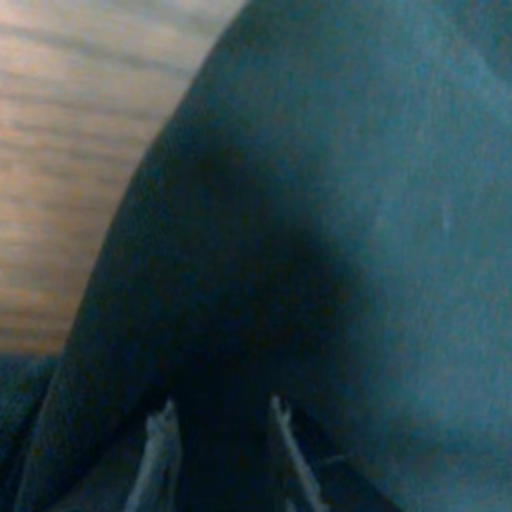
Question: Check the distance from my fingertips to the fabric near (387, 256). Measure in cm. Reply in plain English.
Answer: The fabric near (387, 256) is located 6.6 centimetres from the end effector's fingertips.

